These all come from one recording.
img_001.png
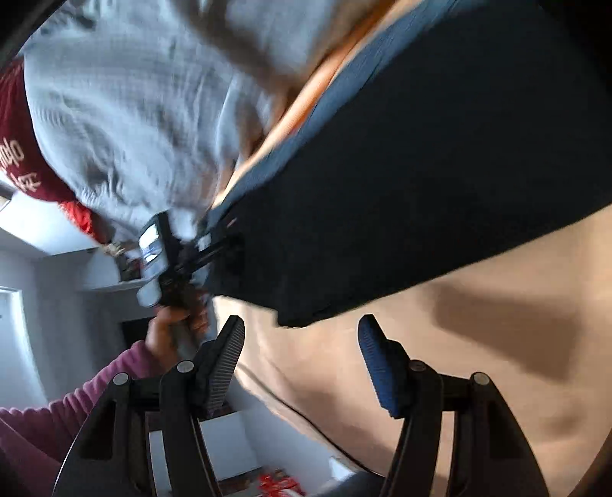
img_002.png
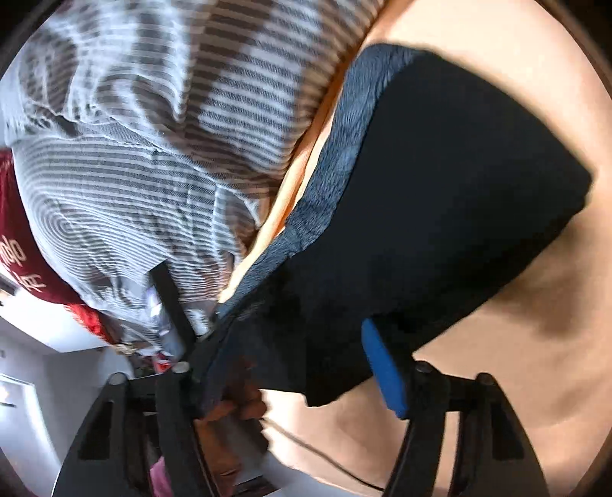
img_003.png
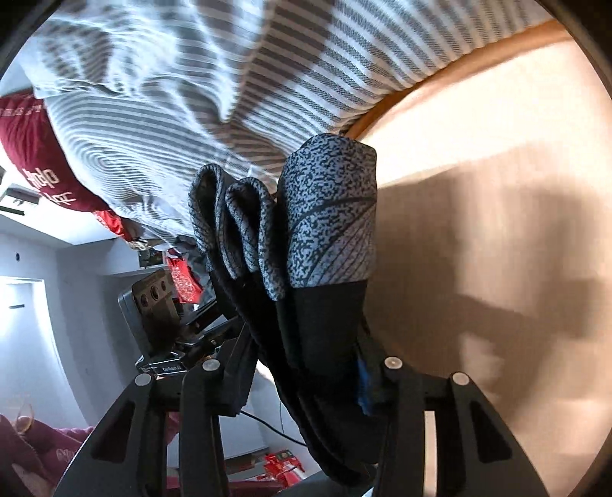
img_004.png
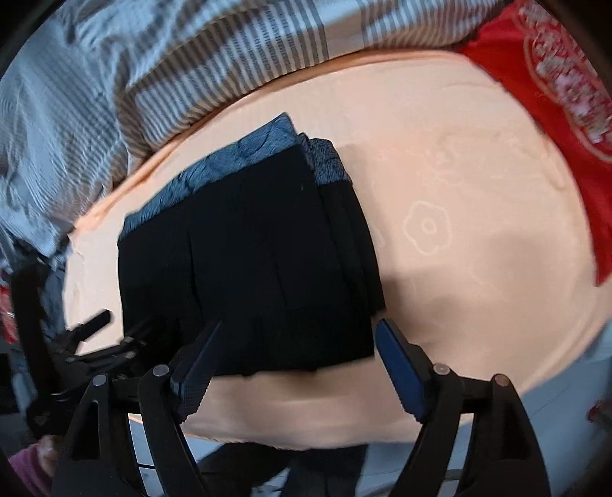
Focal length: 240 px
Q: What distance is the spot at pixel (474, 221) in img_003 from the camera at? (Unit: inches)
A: 4.9 in
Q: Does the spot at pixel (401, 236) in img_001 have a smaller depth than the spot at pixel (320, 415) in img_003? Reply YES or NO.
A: NO
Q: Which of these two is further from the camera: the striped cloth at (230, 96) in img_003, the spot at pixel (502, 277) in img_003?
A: The striped cloth at (230, 96) in img_003
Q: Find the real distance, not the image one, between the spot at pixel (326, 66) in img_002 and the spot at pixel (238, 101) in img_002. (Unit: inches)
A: 3.4 in
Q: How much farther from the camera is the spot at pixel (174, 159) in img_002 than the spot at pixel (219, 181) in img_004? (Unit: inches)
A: 2.5 in
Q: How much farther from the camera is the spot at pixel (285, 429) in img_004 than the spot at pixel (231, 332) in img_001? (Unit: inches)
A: 4.1 in
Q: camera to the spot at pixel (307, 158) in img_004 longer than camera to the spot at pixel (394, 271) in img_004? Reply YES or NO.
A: NO
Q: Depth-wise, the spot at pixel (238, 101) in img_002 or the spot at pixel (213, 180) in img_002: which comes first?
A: The spot at pixel (238, 101) in img_002
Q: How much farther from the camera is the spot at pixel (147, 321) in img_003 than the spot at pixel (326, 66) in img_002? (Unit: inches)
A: 1.2 in
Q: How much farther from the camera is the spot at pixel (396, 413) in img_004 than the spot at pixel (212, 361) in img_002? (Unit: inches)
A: 3.7 in
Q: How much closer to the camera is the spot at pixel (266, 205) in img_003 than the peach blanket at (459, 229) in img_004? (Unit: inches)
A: 3.7 in
